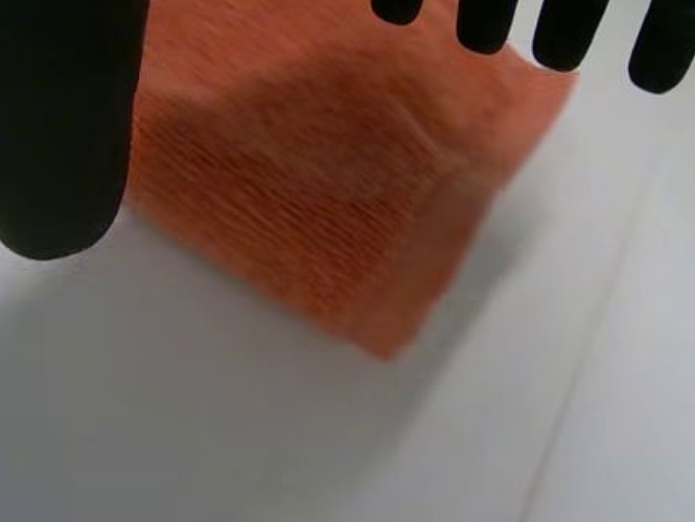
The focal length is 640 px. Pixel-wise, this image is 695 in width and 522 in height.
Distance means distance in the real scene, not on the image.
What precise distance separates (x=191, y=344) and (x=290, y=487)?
1.49 inches

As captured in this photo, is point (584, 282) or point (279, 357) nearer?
point (279, 357)

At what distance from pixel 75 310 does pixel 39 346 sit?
1.0 cm

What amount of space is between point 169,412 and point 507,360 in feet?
0.33

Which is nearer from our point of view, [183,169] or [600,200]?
[183,169]

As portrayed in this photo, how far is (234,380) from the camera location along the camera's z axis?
0.15 metres

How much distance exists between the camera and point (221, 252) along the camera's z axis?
0.16 meters

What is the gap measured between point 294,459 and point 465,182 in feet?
0.39

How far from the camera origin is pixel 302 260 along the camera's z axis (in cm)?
17.1

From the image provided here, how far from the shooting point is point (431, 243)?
7.78 inches

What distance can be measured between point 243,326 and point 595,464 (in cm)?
11.1

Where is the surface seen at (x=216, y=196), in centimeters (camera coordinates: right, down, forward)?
(-3.4, -1.7, 16.8)

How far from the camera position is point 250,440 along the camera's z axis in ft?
0.47

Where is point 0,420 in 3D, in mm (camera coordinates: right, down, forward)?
(-63, 29, 123)

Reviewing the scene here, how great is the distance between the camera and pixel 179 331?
14.7cm

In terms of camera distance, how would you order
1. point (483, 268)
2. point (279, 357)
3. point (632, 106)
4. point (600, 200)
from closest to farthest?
point (279, 357) < point (483, 268) < point (600, 200) < point (632, 106)

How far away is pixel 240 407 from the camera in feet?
0.47

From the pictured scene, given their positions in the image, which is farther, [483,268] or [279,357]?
[483,268]

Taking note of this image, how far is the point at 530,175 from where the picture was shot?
24.9 cm

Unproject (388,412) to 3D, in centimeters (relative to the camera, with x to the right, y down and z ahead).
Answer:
(1.0, 3.8, 16.2)

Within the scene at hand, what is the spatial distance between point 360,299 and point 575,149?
0.16 m

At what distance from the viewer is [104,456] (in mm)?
127

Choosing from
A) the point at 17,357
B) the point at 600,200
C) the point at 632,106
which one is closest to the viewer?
the point at 17,357
